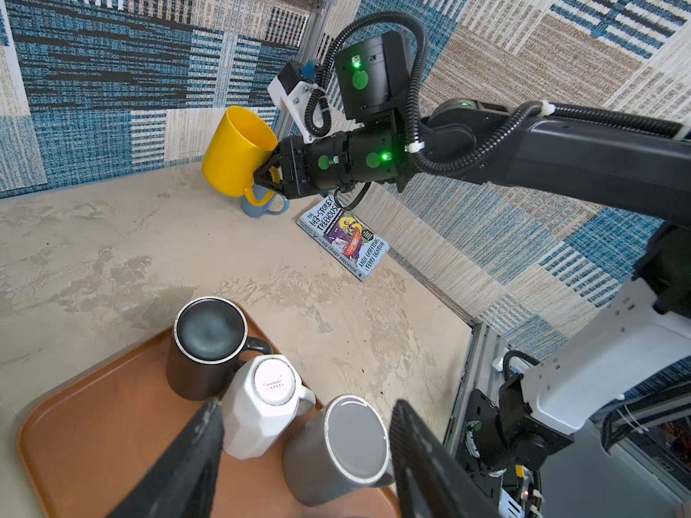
Suppose the picture is mirrored top-to-bottom. Is the black mug located at column 209, row 340 then to the right or left of the book?
Left
With a barrier placed midway between the black mug located at column 209, row 340 and the book, which side of it in the image, right or left, would the arm reach to grab the black mug located at column 209, row 340?
Left
If the photo were flipped upside down, which of the black mug located at column 209, row 340 or the book would end up nearer the bottom edge?
The book
